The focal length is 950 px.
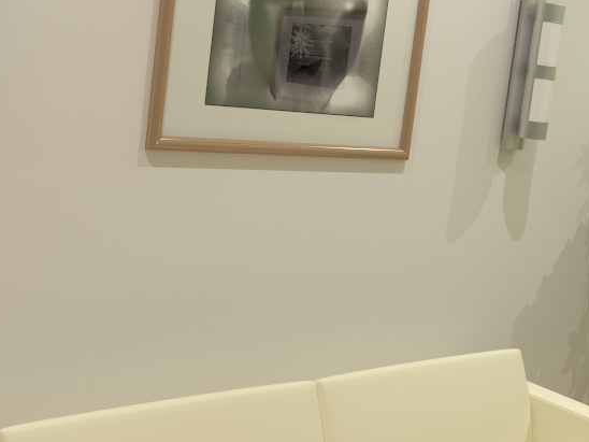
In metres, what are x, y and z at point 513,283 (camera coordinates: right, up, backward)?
(0.84, -0.24, -3.69)

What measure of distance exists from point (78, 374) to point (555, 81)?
2.11 metres

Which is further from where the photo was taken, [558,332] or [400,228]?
[558,332]

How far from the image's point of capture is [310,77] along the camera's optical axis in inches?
113

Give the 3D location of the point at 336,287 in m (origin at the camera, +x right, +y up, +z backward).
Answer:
(0.14, -0.22, -3.11)

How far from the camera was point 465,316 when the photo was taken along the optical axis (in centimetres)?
355

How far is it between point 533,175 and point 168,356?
5.44 ft

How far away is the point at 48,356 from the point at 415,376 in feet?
3.61

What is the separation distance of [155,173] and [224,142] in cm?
22

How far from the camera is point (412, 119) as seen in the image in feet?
10.3

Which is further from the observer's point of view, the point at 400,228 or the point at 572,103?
the point at 572,103

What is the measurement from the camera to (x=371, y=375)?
9.28 ft

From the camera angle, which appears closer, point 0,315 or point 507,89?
point 0,315

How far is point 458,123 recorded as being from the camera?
131 inches

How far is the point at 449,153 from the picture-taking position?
332cm

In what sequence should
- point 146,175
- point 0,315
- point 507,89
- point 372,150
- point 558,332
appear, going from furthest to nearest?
point 558,332 > point 507,89 > point 372,150 > point 146,175 > point 0,315

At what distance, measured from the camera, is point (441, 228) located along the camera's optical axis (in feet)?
11.1

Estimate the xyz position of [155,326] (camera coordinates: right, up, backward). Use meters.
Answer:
(-0.39, -0.29, -2.70)

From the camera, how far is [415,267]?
3.32 metres

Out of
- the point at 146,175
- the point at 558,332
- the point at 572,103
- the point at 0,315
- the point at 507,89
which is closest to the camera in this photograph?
the point at 0,315

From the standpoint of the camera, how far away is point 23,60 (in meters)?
2.30

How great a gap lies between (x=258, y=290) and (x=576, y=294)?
168 cm

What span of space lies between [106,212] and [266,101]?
58 cm
